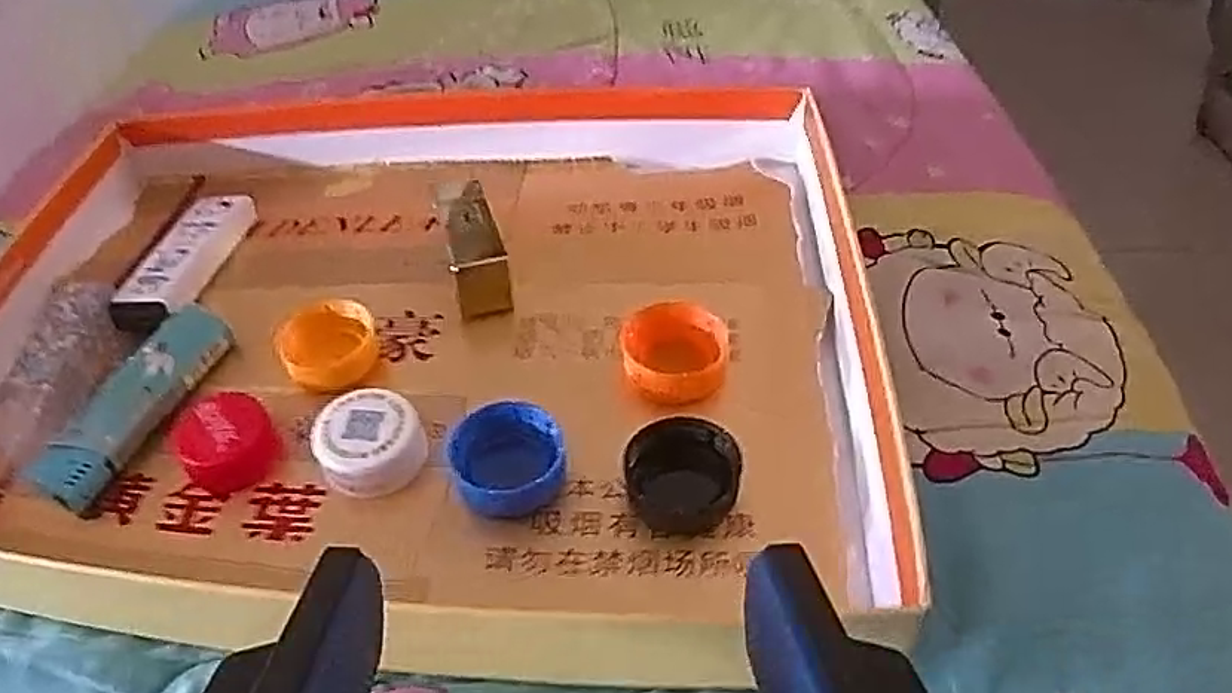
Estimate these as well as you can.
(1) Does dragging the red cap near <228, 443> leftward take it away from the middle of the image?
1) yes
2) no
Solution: 1)
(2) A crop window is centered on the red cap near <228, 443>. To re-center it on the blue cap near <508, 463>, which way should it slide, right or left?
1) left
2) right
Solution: 2)
